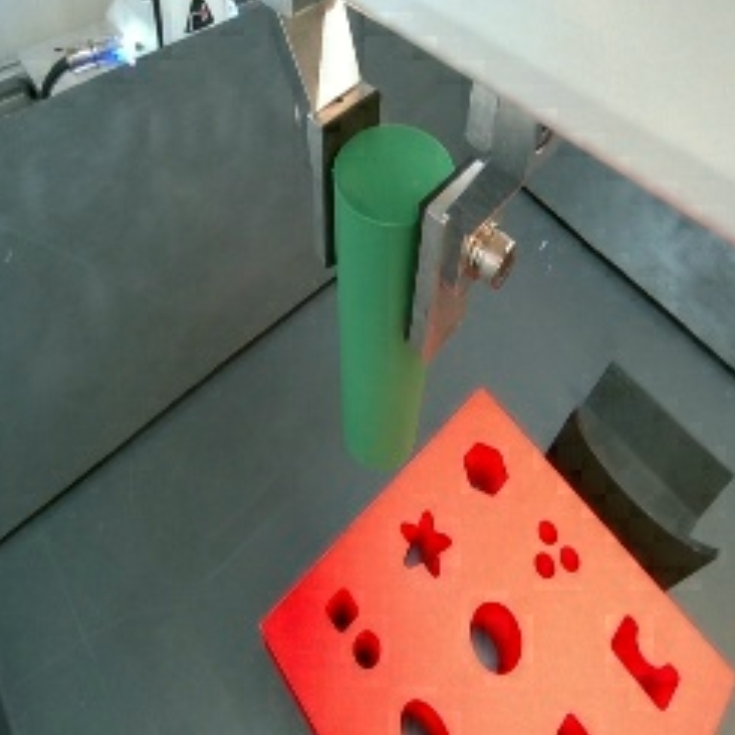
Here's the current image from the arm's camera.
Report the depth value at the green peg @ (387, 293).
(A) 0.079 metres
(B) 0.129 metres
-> B
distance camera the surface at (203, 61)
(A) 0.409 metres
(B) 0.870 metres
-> A
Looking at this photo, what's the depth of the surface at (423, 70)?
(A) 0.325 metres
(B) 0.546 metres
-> B
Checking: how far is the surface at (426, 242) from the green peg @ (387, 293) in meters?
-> 0.020 metres.
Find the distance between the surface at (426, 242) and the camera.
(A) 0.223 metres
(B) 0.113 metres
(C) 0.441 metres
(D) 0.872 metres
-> B
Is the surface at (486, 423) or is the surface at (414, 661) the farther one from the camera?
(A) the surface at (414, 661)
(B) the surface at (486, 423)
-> B
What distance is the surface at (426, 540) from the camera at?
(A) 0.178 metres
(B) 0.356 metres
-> B
